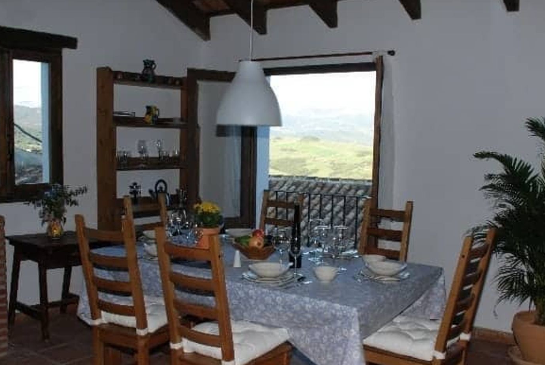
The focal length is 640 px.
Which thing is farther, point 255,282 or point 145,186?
point 145,186

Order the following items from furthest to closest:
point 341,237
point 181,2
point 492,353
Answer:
1. point 181,2
2. point 492,353
3. point 341,237

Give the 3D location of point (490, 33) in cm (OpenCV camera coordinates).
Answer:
(155, -106, 456)

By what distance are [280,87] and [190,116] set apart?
10.2ft

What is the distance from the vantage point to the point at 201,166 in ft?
19.7

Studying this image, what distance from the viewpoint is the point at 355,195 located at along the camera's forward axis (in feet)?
25.6

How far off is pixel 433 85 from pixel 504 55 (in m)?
0.55

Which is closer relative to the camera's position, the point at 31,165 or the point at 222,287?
the point at 222,287

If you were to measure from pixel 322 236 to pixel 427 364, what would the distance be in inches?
37.0

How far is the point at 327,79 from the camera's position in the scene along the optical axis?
346 inches

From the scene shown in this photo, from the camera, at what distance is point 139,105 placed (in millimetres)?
5519

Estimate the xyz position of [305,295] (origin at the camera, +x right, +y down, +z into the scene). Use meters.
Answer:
(0.14, 0.49, 2.79)

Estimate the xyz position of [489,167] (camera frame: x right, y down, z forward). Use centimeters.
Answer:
(157, -11, 461)

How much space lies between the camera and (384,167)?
16.0 ft

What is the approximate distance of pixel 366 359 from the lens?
2.91m

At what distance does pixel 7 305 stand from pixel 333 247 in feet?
7.33

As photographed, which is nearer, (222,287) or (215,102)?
(222,287)

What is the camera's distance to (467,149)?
4.69 m

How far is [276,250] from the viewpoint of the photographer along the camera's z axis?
3622 millimetres

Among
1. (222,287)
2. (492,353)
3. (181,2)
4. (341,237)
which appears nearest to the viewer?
(222,287)

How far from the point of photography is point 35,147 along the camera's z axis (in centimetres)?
483

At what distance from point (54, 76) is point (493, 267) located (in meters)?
3.55

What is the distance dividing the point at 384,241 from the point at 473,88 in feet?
4.45
